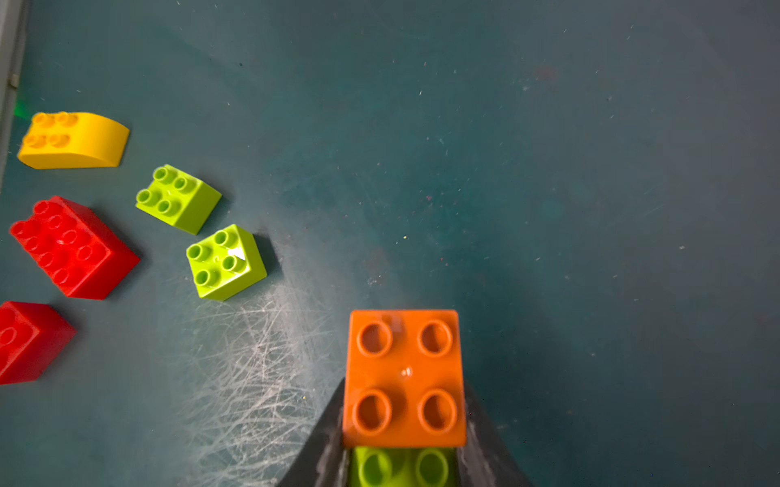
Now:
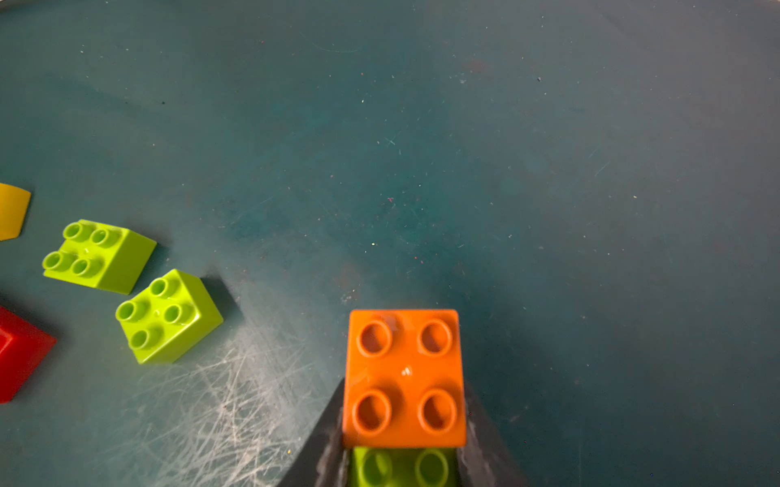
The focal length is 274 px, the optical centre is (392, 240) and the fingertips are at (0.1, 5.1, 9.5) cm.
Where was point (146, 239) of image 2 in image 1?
[214, 191]
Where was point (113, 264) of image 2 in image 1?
[188, 208]
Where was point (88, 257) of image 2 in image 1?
[169, 198]
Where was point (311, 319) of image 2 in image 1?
[339, 292]
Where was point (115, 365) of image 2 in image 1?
[180, 291]
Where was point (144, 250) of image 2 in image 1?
[212, 200]
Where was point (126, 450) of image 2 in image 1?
[182, 360]
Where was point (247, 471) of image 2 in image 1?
[269, 403]
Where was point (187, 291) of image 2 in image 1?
[242, 245]
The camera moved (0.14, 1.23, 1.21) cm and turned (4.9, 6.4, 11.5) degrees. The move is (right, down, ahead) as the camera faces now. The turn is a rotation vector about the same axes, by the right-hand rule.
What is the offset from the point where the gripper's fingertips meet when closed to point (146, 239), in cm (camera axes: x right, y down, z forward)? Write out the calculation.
Same point in image 1: (214, 191)
Lens distortion: small
With the camera's turn undone = (214, 191) rotated by (-4.9, -6.4, -11.5) degrees = (164, 254)
Parallax in x = 164 - 146 = 18 px
Pixels from centre = 164 - 392 = -228 px
Depth = (focal length · move right - pixels from centre · move ahead) / parallax = (274 · 0.14 - (-228) · 1.21) / 18 = (38.36 - (-275.88)) / 18 = 314.24 / 18 = 17.5 cm
Right of the camera = (x - centre x) · depth / focal length = (146 - 392) · 17.5 / 274 = -15.7 cm
Down from the camera = (y - centre y) · depth / focal length = (239 - 240) · 17.5 / 274 = -0.1 cm
From the fingertips = (right, down, depth) - fingertips = (-15.7, -0.1, 17.5) - (0.1, 5.1, 9.5) = (-15.8, -5.2, 8.0) cm
Between the fingers? no
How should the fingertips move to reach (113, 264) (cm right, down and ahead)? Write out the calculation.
Same point in image 1: (188, 208)
Lens distortion: small
With the camera's turn undone = (188, 208) rotated by (-4.9, -6.4, -11.5) degrees = (136, 278)
Parallax in x = 136 - 113 = 23 px
Pixels from centre = 136 - 392 = -256 px
Depth = (focal length · move right - pixels from centre · move ahead) / parallax = (274 · 0.14 - (-256) · 1.21) / 23 = (38.36 - (-309.76)) / 23 = 348.12 / 23 = 15.1 cm
Right of the camera = (x - centre x) · depth / focal length = (113 - 392) · 15.1 / 274 = -15.4 cm
Down from the camera = (y - centre y) · depth / focal length = (264 - 240) · 15.1 / 274 = 1.3 cm
From the fingertips = (right, down, depth) - fingertips = (-15.4, 1.3, 15.1) - (0.1, 5.1, 9.5) = (-15.5, -3.8, 5.6) cm
Between the fingers? no
